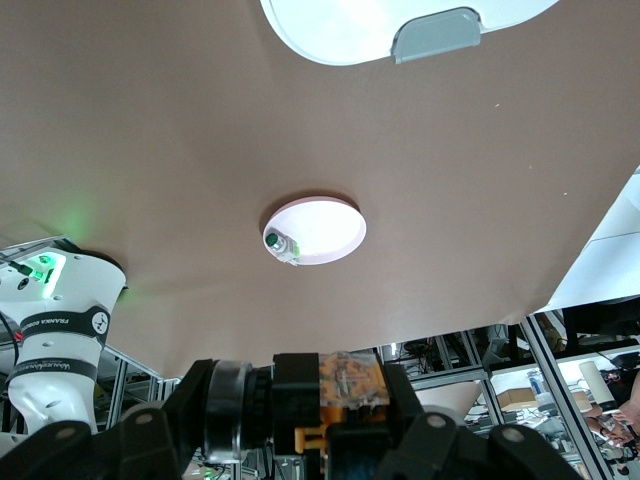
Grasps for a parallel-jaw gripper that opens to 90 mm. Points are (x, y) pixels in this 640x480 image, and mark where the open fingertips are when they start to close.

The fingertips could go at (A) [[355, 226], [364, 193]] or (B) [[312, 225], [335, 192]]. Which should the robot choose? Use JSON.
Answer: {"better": "B", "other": "finger_hits_object"}

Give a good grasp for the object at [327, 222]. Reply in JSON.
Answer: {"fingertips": [[275, 202], [290, 229]]}

